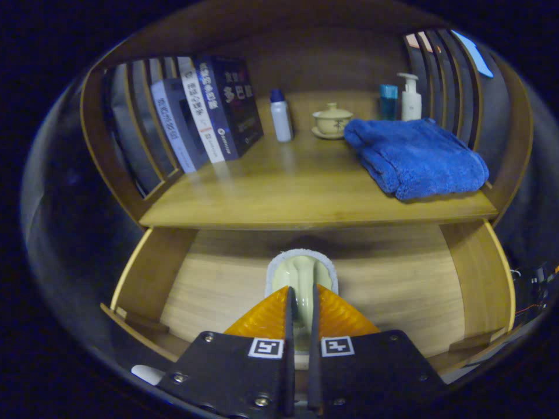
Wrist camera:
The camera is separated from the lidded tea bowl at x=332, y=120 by 0.309 meters.
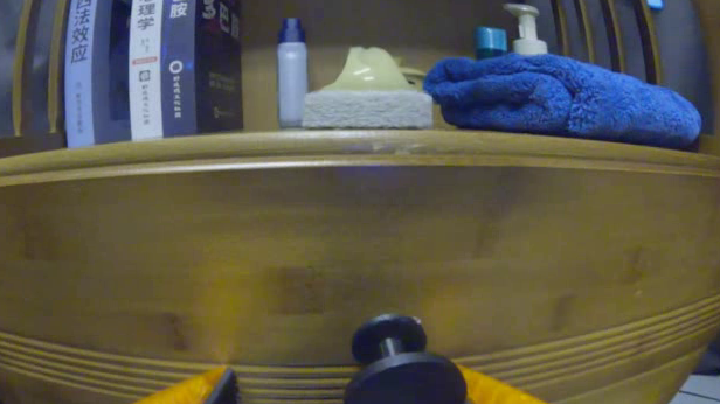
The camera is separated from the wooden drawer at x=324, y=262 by 0.130 meters.
